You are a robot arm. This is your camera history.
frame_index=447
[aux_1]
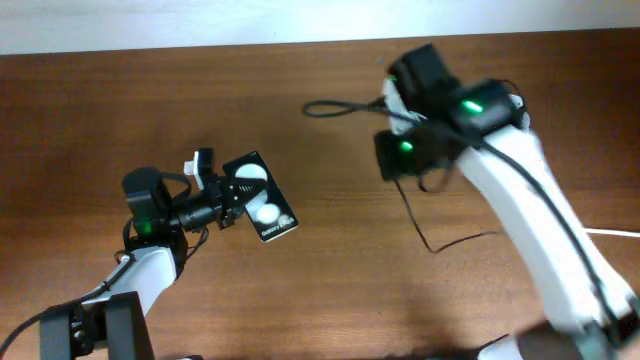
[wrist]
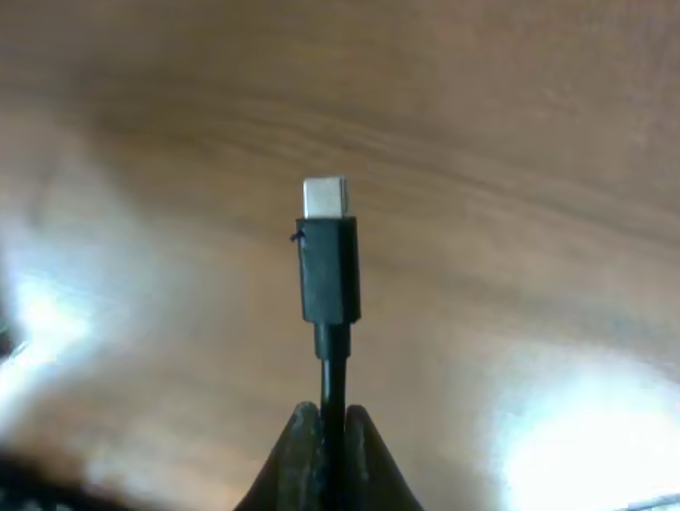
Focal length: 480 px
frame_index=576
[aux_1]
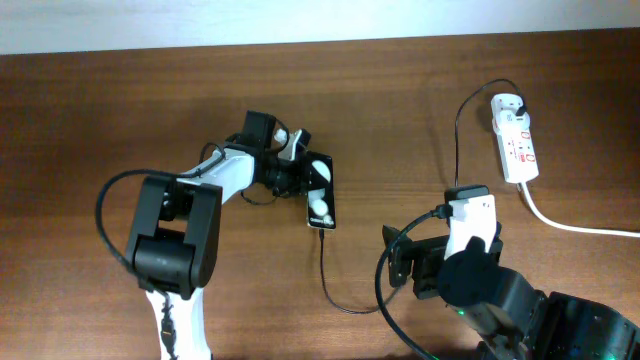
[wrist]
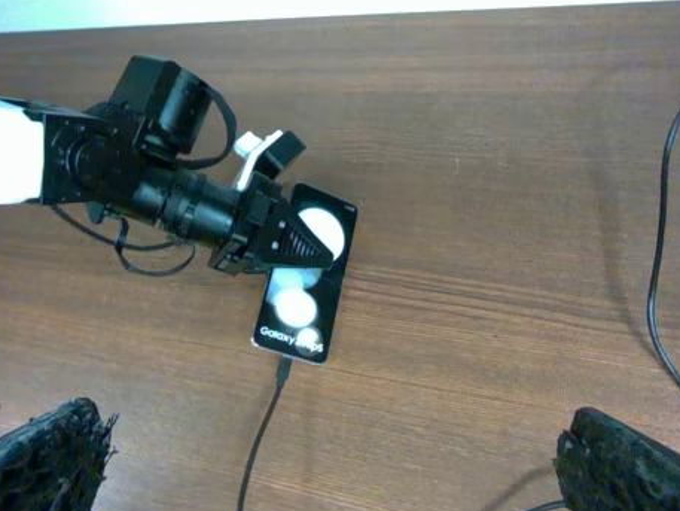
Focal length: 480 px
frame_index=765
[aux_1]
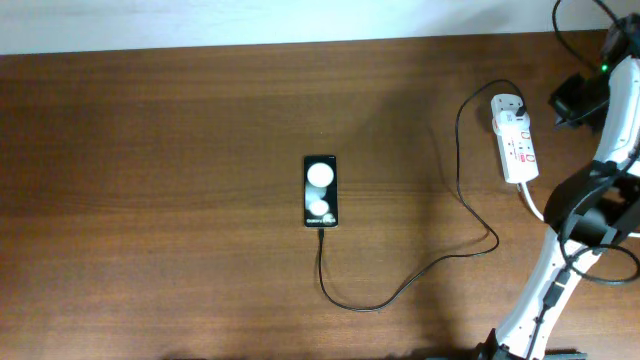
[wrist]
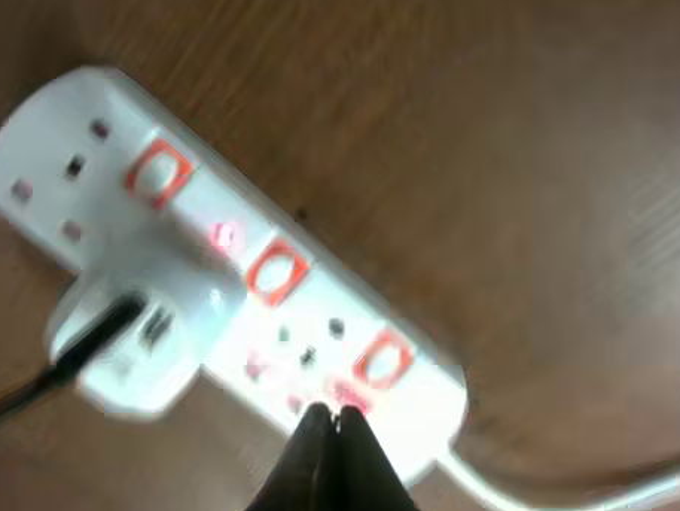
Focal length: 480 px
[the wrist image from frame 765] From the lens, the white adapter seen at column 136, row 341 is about 15.7 cm away.
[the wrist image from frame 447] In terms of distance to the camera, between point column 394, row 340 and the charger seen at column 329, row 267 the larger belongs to point column 394, row 340.
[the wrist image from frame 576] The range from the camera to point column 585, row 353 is 39.6 cm.
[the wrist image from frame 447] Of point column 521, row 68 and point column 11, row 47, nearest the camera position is point column 521, row 68.
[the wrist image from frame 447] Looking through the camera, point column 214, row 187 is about 35.4 cm away.
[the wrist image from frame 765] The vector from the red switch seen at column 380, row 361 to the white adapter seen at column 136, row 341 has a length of 8.9 cm.
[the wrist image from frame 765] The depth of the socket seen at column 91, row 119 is 16.5 cm.
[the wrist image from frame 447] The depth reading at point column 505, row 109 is 30.9 cm.
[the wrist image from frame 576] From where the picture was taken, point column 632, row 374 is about 38.2 cm away.
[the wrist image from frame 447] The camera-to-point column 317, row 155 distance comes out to 33.6 cm.
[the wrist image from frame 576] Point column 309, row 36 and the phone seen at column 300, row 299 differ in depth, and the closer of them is the phone seen at column 300, row 299.
